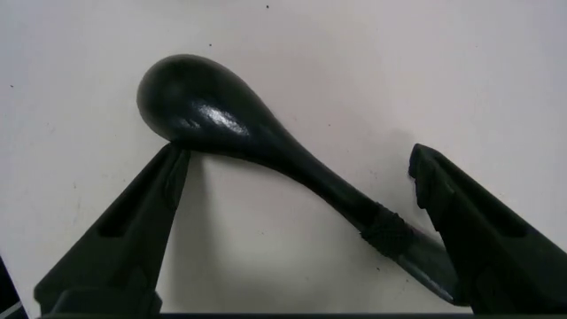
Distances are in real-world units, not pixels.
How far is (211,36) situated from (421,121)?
0.359 feet

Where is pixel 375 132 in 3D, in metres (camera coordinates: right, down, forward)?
(0.045, -0.014, 0.135)

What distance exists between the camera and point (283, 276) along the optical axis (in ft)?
0.41

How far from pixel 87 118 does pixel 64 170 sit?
25 mm

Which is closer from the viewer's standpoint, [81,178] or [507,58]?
[81,178]

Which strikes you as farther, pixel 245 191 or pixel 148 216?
pixel 245 191

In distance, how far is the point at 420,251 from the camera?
4.45 inches

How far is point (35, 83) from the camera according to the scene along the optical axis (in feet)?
0.43

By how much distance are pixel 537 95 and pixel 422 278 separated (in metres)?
0.12

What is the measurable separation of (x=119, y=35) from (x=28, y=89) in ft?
0.15

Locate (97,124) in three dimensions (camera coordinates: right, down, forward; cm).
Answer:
(-8.1, -1.7, 12.9)

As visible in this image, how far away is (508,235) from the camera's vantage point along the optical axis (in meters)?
0.08

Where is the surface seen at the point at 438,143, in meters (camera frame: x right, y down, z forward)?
(0.076, -0.009, 0.137)

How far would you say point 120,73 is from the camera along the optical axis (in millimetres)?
133

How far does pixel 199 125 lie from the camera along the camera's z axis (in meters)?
0.10

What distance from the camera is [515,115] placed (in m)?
0.14

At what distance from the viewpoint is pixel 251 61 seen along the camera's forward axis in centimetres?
13.8

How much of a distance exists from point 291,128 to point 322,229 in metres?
0.05

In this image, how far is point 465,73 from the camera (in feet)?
0.47

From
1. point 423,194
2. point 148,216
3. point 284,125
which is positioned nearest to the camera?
point 148,216

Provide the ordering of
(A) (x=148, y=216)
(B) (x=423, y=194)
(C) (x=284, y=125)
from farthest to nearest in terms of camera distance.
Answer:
(C) (x=284, y=125) > (B) (x=423, y=194) > (A) (x=148, y=216)

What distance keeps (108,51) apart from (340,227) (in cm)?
13.5

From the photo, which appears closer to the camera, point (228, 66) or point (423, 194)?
point (423, 194)
